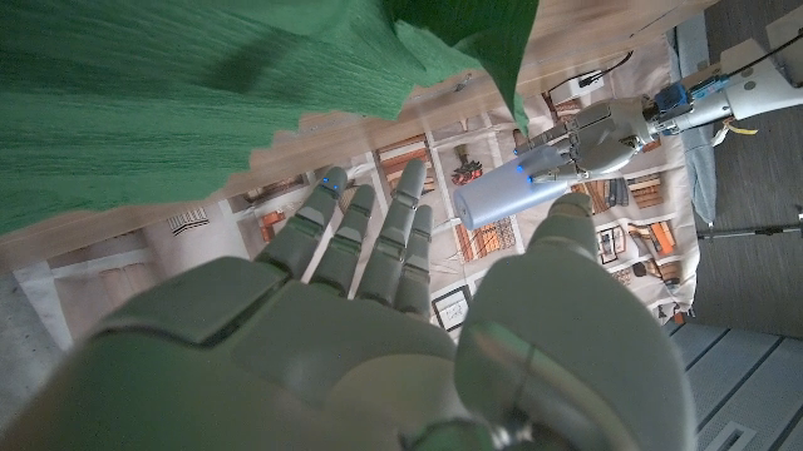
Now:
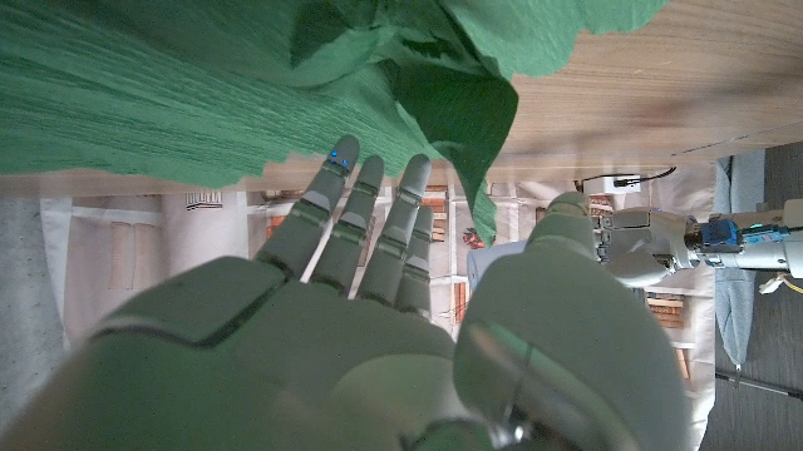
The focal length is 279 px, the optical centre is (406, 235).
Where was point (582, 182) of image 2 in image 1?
[549, 92]
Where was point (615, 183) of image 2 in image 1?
[580, 84]
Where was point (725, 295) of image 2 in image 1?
[691, 164]
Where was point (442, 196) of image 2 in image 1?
[422, 145]
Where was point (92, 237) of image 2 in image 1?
[84, 293]
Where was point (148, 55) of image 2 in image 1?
[148, 25]
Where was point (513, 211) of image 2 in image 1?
[492, 140]
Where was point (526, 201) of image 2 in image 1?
[501, 126]
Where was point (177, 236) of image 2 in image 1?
[173, 264]
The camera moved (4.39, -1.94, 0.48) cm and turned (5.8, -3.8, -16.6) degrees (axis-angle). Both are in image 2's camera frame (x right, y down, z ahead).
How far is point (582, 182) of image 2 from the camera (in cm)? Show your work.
Same point in image 1: (549, 92)
Lens distortion: small, but non-square pixels can throw off triangulation
Depth by eye ≈ 83.6 cm
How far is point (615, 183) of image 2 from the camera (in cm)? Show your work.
Same point in image 1: (580, 84)
Lens distortion: small, but non-square pixels can throw off triangulation
Depth by eye ≈ 78.3 cm
